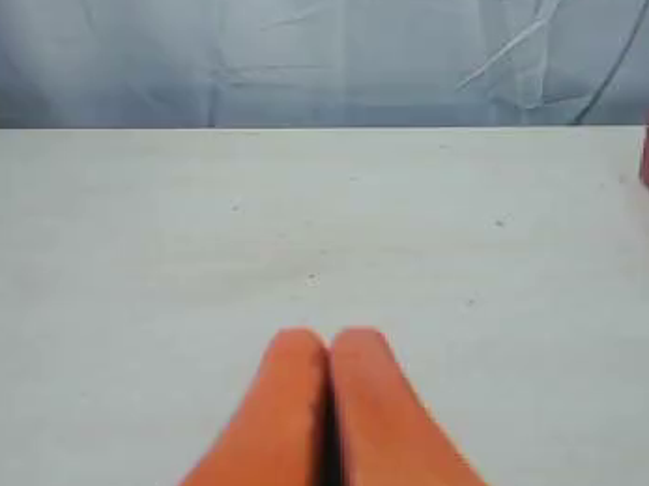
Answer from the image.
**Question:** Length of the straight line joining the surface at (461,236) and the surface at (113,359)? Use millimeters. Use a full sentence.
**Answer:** The distance of the surface at (461,236) from the surface at (113,359) is about 222 mm.

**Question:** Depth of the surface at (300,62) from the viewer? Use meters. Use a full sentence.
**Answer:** The camera sees the surface at (300,62) at a depth of 0.727 m.

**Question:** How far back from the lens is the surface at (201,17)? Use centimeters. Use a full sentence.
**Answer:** The surface at (201,17) lies at roughly 71.0 cm from the camera.

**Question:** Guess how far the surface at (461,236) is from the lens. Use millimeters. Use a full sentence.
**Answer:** The surface at (461,236) has a depth from the camera of 562 mm.

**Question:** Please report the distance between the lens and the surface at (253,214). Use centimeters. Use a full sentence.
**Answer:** The depth of the surface at (253,214) is 58.7 cm.

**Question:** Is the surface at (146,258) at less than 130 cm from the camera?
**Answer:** yes

